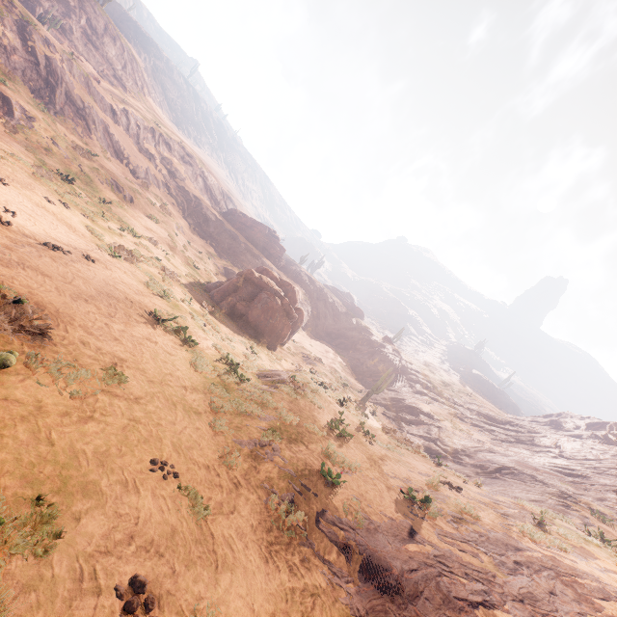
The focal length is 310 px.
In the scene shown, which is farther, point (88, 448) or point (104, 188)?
point (104, 188)

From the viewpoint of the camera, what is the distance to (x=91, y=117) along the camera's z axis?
32.0m

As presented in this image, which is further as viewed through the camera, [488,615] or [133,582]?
[488,615]

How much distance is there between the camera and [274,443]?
818 cm

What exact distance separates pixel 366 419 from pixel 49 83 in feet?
135

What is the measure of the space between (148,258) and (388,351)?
43.1 metres

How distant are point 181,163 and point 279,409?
54.0m

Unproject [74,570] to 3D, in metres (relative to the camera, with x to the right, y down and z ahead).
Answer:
(-2.51, 2.81, 3.31)

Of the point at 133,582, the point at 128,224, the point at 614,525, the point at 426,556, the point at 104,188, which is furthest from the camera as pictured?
the point at 104,188

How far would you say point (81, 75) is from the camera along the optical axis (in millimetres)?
33625

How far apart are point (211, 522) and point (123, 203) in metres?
28.3

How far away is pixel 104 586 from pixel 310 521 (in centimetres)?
429

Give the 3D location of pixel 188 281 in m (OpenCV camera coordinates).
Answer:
(-8.92, -1.97, 22.94)

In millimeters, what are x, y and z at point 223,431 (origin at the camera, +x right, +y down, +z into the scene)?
(-2164, 3117, 7824)

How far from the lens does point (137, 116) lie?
4447cm

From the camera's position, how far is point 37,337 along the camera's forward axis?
5395mm

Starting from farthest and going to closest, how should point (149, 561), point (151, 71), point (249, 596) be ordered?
point (151, 71) > point (249, 596) > point (149, 561)

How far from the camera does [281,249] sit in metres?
55.5

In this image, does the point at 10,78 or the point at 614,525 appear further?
the point at 10,78

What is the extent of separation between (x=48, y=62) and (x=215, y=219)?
23.4m

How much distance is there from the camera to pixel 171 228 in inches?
1250

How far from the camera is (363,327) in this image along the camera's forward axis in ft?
194

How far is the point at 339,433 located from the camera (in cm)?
1064
